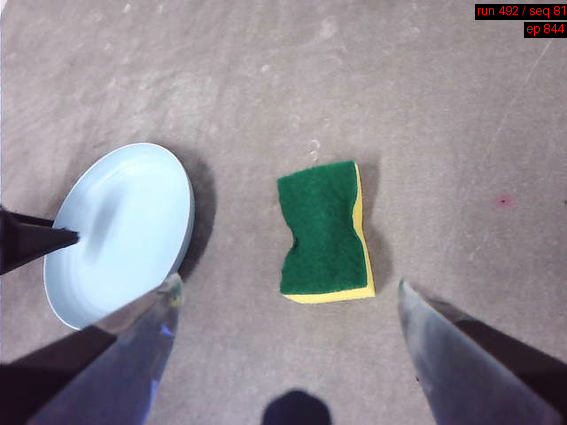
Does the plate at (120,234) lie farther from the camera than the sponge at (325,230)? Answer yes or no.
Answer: Yes
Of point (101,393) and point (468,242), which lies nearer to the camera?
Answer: Point (101,393)
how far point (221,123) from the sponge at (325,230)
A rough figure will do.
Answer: About 0.20 meters
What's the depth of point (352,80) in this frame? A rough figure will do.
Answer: About 0.37 meters
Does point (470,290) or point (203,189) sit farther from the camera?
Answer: Point (203,189)
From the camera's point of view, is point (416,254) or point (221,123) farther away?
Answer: Point (221,123)
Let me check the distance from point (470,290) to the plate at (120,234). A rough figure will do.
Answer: About 0.35 meters
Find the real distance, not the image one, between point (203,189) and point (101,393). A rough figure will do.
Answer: About 0.34 meters
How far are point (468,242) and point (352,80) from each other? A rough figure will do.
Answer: About 0.18 meters
